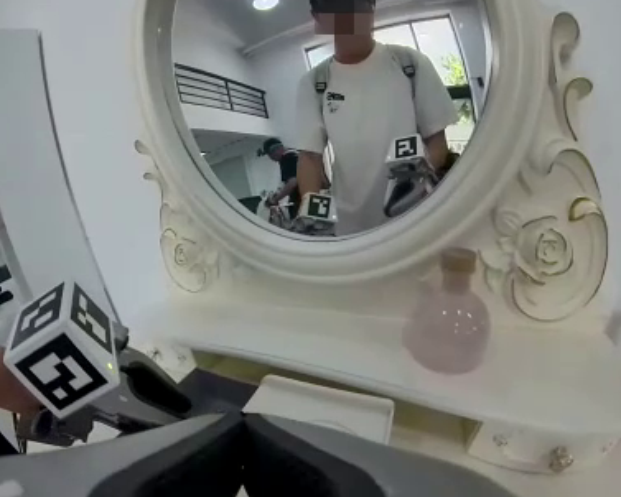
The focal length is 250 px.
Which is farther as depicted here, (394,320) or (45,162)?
(45,162)

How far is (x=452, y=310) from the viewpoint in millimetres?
223

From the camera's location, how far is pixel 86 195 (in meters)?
0.60

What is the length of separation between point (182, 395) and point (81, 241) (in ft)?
2.64

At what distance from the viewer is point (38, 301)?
123 mm

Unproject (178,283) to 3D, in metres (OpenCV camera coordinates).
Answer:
(-0.261, 0.066, 0.447)

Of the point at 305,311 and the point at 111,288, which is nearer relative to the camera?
the point at 305,311

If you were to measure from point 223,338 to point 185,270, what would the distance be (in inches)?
7.40

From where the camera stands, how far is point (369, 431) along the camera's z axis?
6.99 inches

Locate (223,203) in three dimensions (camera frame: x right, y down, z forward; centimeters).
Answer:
(-13.2, -7.4, 37.5)

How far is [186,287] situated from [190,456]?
44.0 cm

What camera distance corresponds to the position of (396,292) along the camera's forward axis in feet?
1.01

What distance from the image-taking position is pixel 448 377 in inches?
8.24

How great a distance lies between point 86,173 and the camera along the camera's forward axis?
0.56m

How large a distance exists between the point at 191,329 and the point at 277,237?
0.624ft

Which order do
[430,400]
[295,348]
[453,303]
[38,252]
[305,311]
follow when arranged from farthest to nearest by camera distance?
[38,252] → [305,311] → [295,348] → [453,303] → [430,400]

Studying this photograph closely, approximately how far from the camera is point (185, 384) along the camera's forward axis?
273 millimetres
